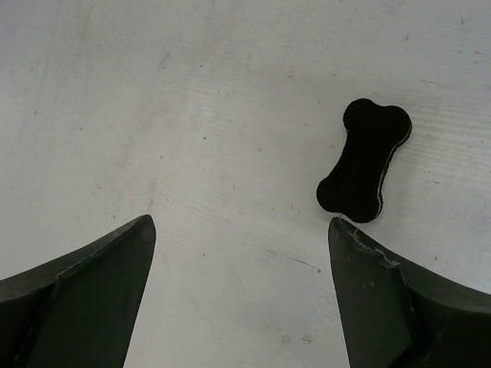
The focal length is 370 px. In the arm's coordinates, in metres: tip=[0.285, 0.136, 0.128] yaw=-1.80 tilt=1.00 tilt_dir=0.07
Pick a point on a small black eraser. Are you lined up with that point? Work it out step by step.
Small black eraser: pixel (363, 161)
Spot straight below the gripper: (317, 215)
Offset right in the image ≈ 0.033 m
Offset up in the image ≈ 0.033 m
Image right, in the arm's axes = (cos(yaw), sin(yaw)) = (cos(-1.80), sin(-1.80)) = (-0.227, -0.974)
Image up, in the arm's axes = (-sin(yaw), cos(yaw)) = (0.974, -0.227)
Move = offset right * image right + offset up * image up = 0.033 * (-0.227, -0.974) + 0.033 * (0.974, -0.227) = (0.025, -0.040) m
Target = tip + move = (0.285, 0.136) + (0.025, -0.040) = (0.310, 0.096) m
Distance to move = sqrt(0.025^2 + (-0.040)^2) = 0.047 m
Lined up (within 0.02 m)? 0.047 >= 0.02, so no
